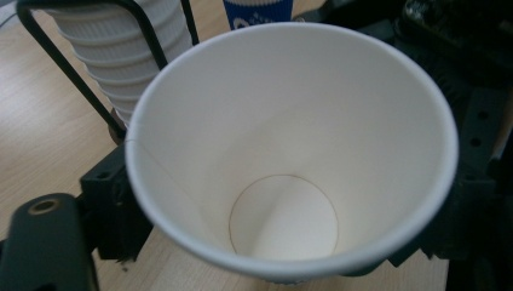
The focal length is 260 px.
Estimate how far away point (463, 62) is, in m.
0.10
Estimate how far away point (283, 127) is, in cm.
10.4
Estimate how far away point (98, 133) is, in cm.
24.7
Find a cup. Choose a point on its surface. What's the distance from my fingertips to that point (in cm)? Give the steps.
Where the fingertips would meet: pixel (279, 150), depth ≈ 11.2 cm
Cup: pixel (290, 150), depth ≈ 11.4 cm
Forward = object depth − fingertip depth = 11.4 − 11.2 = 0.2 cm
Right of the fingertips ≈ 0.5 cm
Down from the fingertips ≈ 0.0 cm
Distance = √(forward² + right² + down²) = √(0.2² + 0.5² + 0.0²) = 0.5 cm
